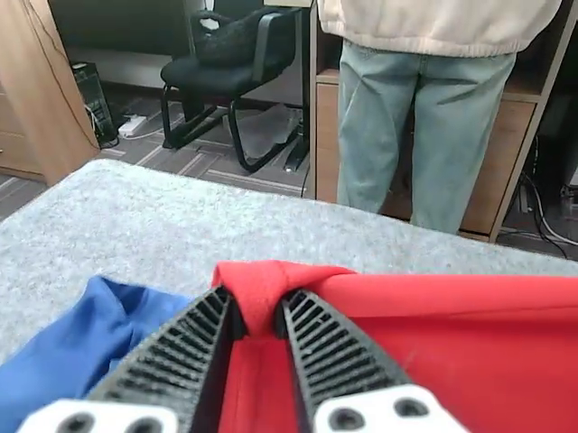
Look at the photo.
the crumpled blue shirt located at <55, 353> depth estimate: 0.269 m.
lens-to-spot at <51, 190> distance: 0.465 m.
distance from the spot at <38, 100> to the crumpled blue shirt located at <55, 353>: 1.752 m.
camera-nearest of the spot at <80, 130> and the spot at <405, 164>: The spot at <405, 164>.
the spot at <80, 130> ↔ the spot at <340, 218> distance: 1.844 m.
